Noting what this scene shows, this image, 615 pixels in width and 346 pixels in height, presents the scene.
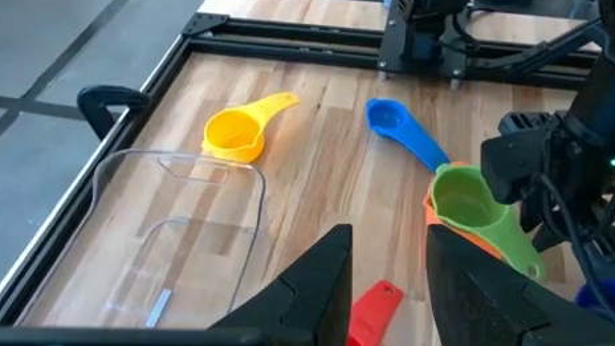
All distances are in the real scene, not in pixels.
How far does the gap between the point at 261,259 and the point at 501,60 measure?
43.8 cm

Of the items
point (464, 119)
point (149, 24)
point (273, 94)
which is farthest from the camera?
point (149, 24)

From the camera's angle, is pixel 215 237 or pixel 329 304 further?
pixel 215 237

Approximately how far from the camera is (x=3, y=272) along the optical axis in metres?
1.521

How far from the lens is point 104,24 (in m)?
2.458

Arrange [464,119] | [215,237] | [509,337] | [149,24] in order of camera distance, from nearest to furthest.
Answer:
[509,337] → [215,237] → [464,119] → [149,24]

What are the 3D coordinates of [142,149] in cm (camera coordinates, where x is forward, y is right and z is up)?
(59.4, -21.6, 3.2)

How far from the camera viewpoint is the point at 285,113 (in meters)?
0.612

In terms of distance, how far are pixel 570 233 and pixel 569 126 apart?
0.081 meters

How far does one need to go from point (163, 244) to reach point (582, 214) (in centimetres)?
41.9

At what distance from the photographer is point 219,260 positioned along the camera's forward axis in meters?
0.478

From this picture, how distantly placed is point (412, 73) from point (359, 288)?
0.332 meters

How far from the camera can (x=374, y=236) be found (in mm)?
476

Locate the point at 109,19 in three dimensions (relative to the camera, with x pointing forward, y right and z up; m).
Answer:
(2.495, -1.091, 0.854)

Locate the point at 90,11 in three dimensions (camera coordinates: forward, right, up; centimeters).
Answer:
(255.9, -122.0, 91.8)

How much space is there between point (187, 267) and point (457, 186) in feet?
0.996

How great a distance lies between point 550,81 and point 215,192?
0.491 meters

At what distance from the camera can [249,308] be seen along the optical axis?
66 millimetres

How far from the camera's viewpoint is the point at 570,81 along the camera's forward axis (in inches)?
22.75

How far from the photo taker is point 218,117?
1.820 ft

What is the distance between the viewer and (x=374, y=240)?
47.3 centimetres

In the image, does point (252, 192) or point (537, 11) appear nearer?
point (252, 192)

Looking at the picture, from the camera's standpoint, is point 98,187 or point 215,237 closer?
point 215,237
